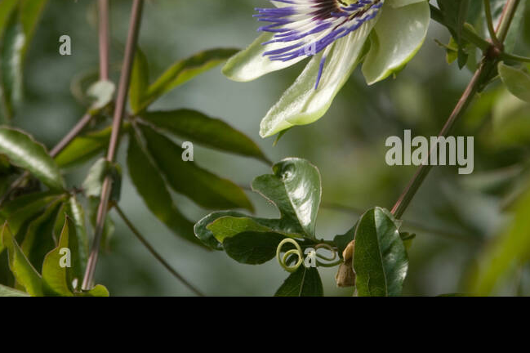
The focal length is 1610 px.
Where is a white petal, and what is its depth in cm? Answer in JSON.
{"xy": [326, 90], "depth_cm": 37.4}
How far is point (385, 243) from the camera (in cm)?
36.1
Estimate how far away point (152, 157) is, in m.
0.44
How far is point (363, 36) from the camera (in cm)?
37.8
